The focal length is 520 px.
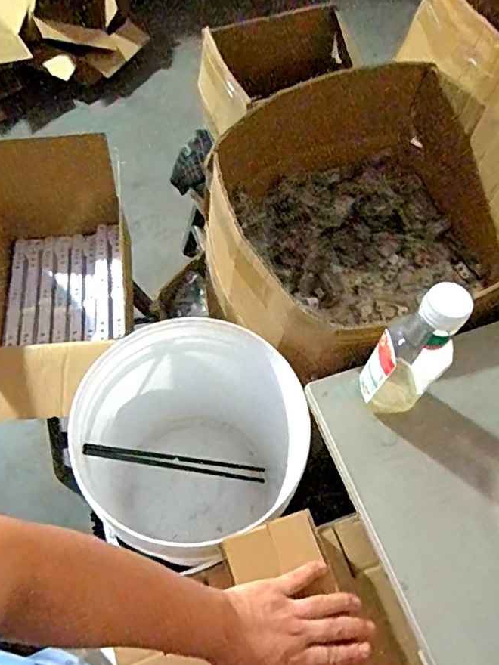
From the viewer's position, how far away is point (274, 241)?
3.019 feet

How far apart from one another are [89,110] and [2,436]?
1.372 metres

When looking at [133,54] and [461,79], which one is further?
[133,54]

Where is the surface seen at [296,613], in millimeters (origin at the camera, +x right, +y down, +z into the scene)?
(45, 267, 493)

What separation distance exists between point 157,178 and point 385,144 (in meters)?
0.924

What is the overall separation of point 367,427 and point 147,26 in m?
2.075

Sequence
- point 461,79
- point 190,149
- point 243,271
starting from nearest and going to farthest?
point 243,271, point 461,79, point 190,149

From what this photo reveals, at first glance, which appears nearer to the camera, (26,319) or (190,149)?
(26,319)

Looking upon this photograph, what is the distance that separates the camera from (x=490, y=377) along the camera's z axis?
0.638 meters

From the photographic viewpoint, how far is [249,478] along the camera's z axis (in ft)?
3.059

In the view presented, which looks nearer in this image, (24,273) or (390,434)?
(390,434)

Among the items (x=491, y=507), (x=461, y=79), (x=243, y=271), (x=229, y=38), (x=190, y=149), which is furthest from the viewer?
(x=190, y=149)

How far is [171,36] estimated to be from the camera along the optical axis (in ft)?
7.341

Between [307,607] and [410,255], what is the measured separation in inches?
27.27

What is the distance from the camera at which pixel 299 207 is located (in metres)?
0.958

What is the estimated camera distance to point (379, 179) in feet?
3.179

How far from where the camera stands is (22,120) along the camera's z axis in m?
2.230

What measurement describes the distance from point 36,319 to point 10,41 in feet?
4.814

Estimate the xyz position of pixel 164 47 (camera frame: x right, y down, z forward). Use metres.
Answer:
(-0.365, -1.220, 2.201)

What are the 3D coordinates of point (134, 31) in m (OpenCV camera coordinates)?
(-0.461, -1.212, 2.065)

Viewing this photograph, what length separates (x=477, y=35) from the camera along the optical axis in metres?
0.764

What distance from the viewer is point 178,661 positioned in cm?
54.6

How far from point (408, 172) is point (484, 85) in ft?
0.680
